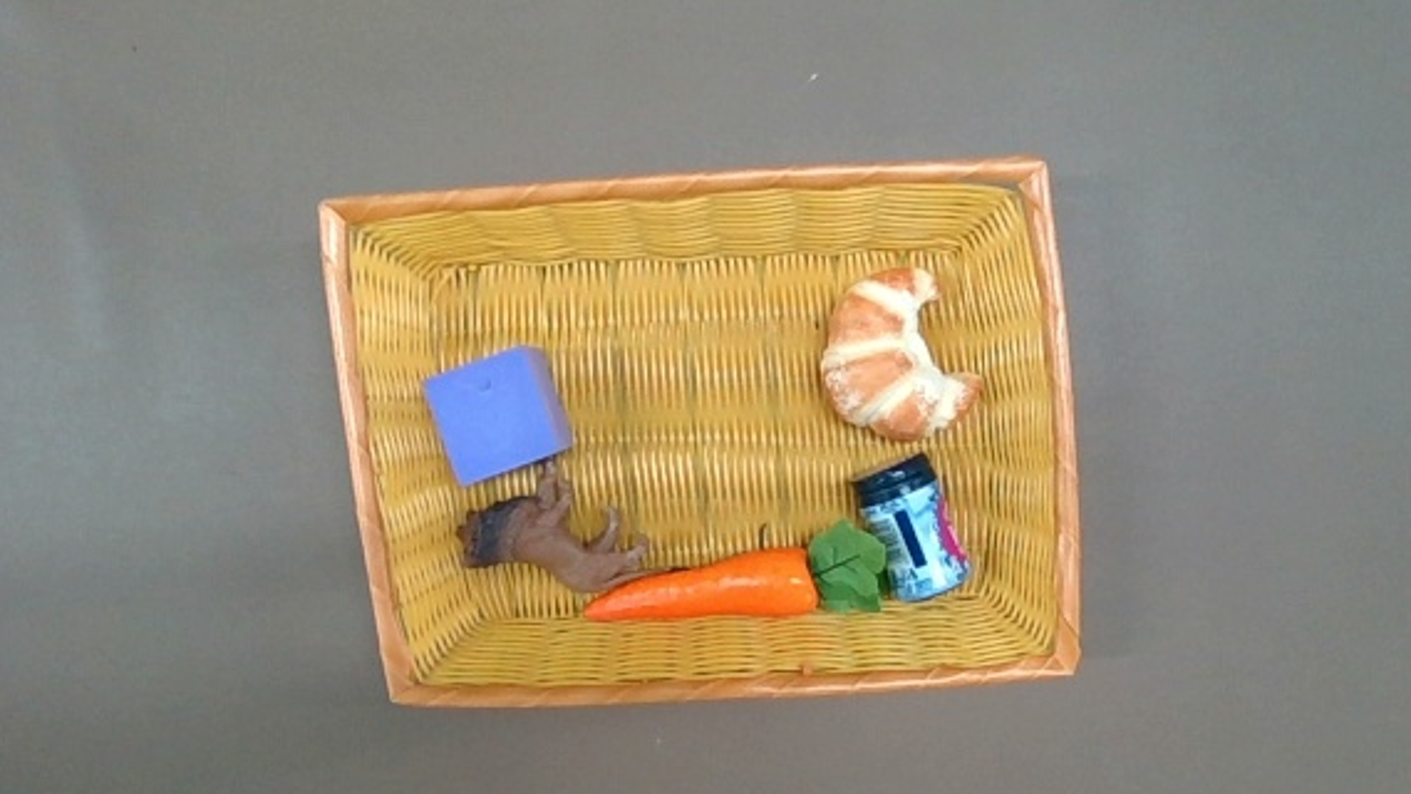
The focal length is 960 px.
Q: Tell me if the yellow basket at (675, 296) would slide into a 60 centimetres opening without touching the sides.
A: Yes
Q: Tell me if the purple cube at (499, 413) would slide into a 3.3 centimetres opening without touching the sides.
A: No
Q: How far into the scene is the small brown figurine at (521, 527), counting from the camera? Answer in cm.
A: ~55.4 centimetres
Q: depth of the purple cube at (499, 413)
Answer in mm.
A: ~517 millimetres
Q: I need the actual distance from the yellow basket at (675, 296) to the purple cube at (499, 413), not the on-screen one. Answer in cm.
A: ~12.7 centimetres
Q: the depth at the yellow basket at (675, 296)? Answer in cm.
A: ~57.0 centimetres
